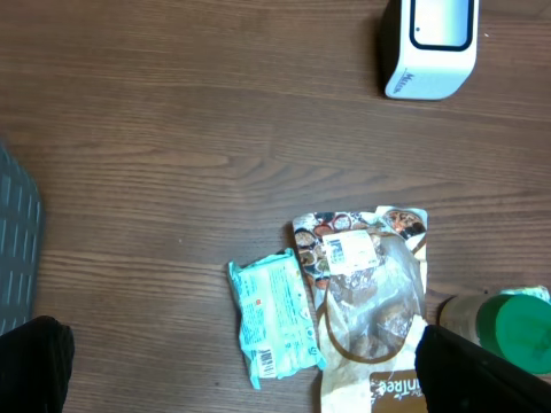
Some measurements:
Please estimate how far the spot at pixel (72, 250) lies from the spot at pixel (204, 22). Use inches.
12.5 inches.
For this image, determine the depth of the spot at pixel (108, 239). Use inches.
14.9 inches.
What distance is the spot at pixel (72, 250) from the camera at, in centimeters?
36.8 centimeters.
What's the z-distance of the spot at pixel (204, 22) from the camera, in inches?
18.3 inches.
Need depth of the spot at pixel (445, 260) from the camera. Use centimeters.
43.5 centimeters.
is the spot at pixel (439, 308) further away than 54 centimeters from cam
No.
